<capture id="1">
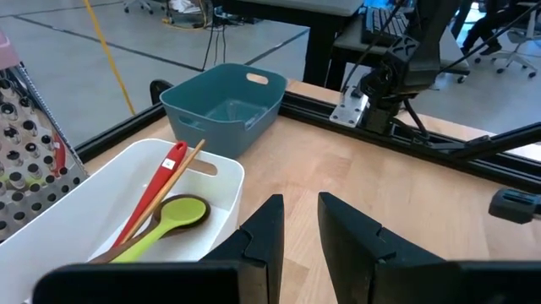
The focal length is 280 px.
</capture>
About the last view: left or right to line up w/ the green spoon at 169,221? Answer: left
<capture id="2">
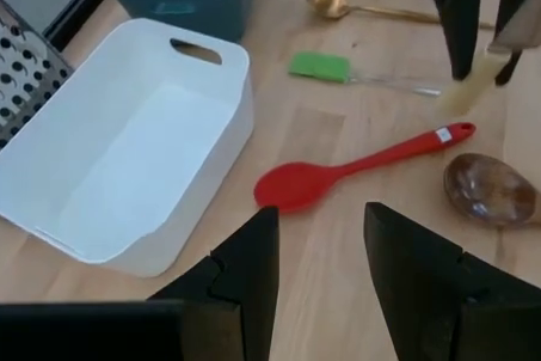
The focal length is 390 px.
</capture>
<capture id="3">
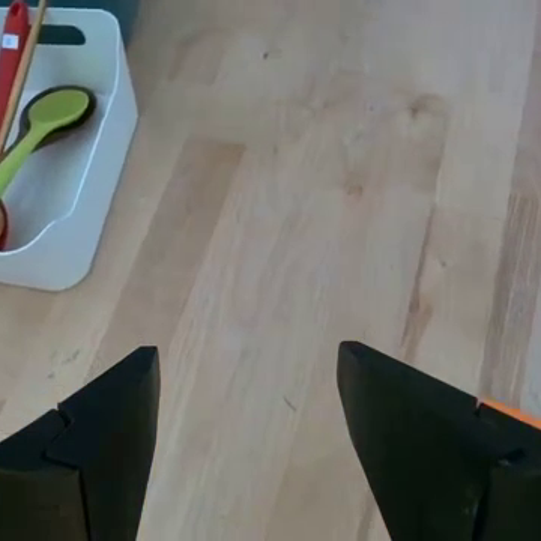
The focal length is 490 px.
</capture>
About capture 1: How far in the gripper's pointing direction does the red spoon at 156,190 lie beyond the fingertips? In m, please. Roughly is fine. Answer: around 0.15 meters
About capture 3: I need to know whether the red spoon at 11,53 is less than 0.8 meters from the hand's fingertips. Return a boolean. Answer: true
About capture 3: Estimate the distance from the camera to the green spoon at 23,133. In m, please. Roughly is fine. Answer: around 0.36 meters
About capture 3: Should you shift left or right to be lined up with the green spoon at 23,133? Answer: left
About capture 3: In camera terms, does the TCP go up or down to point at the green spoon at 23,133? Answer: up
